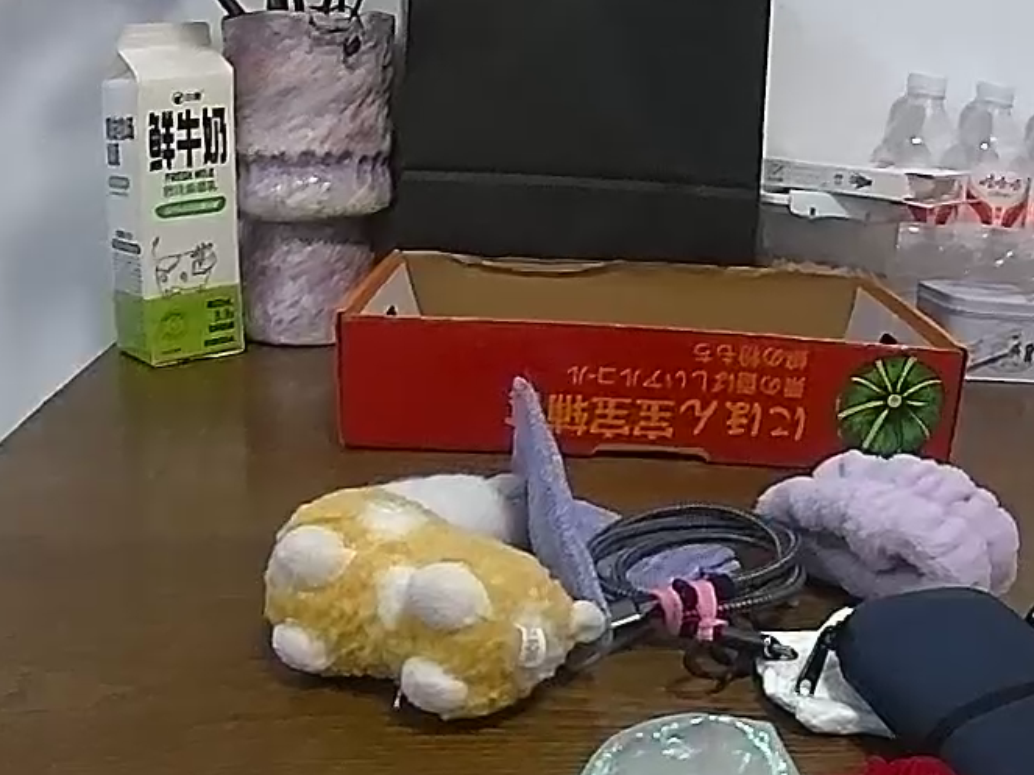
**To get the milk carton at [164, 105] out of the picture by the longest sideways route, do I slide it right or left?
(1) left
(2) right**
(2) right

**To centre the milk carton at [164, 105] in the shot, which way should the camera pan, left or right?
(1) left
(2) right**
(1) left

